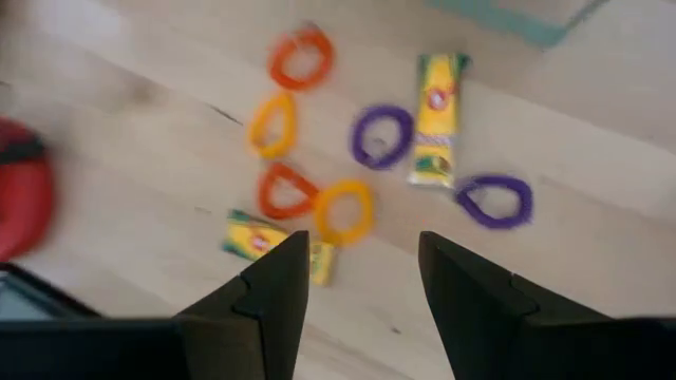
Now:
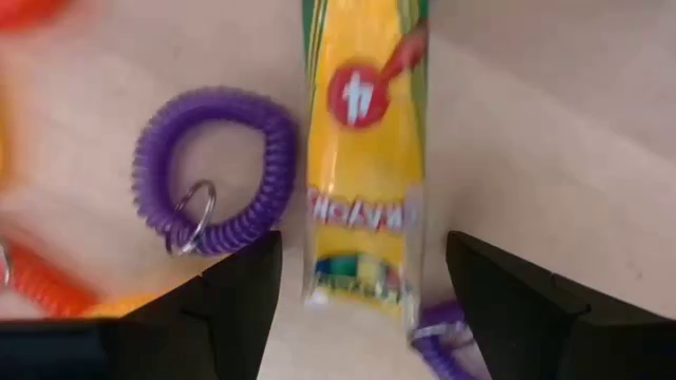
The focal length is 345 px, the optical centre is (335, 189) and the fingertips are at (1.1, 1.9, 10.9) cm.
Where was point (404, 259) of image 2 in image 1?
[450, 157]
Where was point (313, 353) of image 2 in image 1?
[412, 210]
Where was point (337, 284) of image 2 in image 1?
[422, 169]
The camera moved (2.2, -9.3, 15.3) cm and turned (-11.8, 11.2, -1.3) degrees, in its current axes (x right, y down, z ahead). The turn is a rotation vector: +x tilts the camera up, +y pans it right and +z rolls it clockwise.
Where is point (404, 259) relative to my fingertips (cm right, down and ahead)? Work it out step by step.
Match in image 1: (450, 157)
Lens distortion: small
Without the rotation = (450, 157) rotated by (11.8, -11.2, 1.3) degrees = (383, 88)
Parallax in y = 88 - 259 = -171 px
Pixels from centre = 88 - 189 = -101 px
Depth = (focal length · move down - pixels from centre · move ahead) / parallax = (345 · (-9.3) - (-101) · 15.3) / (-171) = (-3208.5 - (-1545.3)) / (-171) = -1663.2 / (-171) = 9.7 cm
Right of the camera = (x - centre x) · depth / focal length = (404 - 335) · 9.7 / 345 = 1.9 cm
Down from the camera = (y - centre y) · depth / focal length = (259 - 189) · 9.7 / 345 = 2.0 cm
From the fingertips = (right, down, depth) - fingertips = (1.9, 2.0, 9.7) - (1.1, 1.9, 10.9) = (0.8, 0.1, -1.2) cm
Would the fingertips close on that exact spot? yes
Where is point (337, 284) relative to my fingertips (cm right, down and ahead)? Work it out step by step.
Match in image 1: (422, 169)
Lens distortion: small
Without the rotation = (422, 169) rotated by (11.8, -11.2, 1.3) degrees = (355, 99)
Parallax in y = 99 - 284 = -185 px
Pixels from centre = 99 - 189 = -90 px
Depth = (focal length · move down - pixels from centre · move ahead) / parallax = (345 · (-9.3) - (-90) · 15.3) / (-185) = (-3208.5 - (-1377)) / (-185) = -1831.5 / (-185) = 9.9 cm
Right of the camera = (x - centre x) · depth / focal length = (337 - 335) · 9.9 / 345 = 0.1 cm
Down from the camera = (y - centre y) · depth / focal length = (284 - 189) · 9.9 / 345 = 2.7 cm
From the fingertips = (right, down, depth) - fingertips = (0.1, 2.7, 9.9) - (1.1, 1.9, 10.9) = (-1.0, 0.8, -1.0) cm
Would the fingertips close on that exact spot? yes
